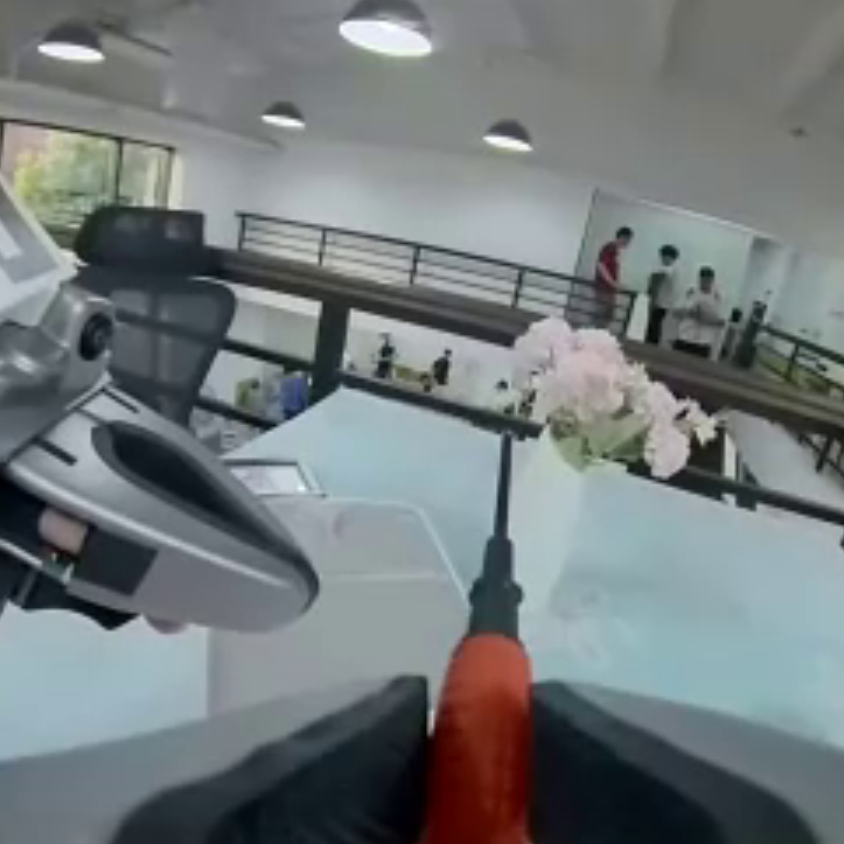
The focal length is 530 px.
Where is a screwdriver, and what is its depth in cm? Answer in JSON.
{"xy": [474, 744], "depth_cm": 10.6}
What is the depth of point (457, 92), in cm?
489.9
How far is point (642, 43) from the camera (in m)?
3.934
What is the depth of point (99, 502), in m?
0.132
